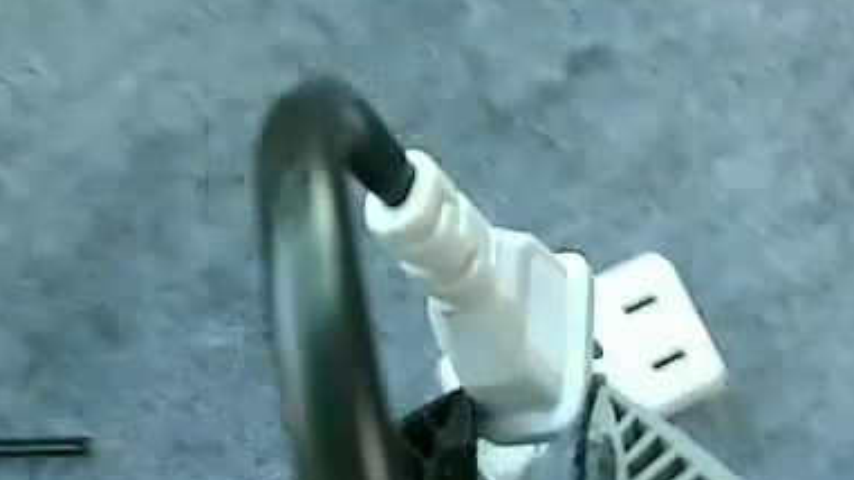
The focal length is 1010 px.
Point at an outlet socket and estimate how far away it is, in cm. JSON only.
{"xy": [660, 333], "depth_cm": 19.7}
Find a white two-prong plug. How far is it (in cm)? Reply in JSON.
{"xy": [496, 310], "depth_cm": 11.9}
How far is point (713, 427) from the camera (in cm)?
20.1
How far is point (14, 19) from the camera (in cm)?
21.1
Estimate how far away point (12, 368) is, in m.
0.198
